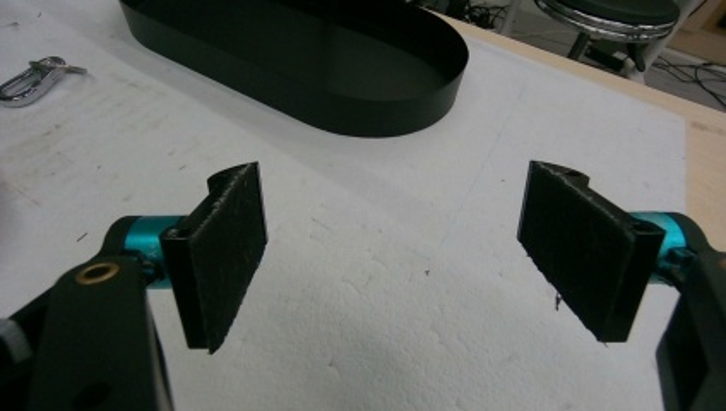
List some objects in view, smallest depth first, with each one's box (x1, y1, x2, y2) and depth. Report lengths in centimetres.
- silver metal carabiner: [0, 57, 87, 108], 25.0 cm
- black oval tray: [120, 0, 467, 137], 30.4 cm
- black cable: [652, 57, 726, 110], 174.5 cm

